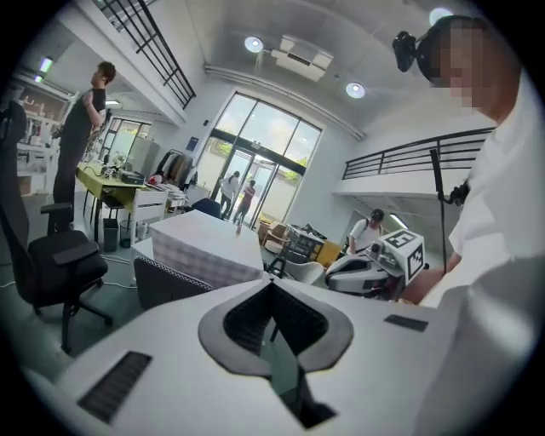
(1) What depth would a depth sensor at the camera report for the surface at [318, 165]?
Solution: 4.03m
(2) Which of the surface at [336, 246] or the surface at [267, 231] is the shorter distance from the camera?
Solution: The surface at [267, 231]
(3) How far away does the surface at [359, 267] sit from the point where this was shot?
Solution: 0.21m
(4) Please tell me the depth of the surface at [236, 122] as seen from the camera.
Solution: 3.68m
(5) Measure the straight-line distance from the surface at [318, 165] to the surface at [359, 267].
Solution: 4.49m
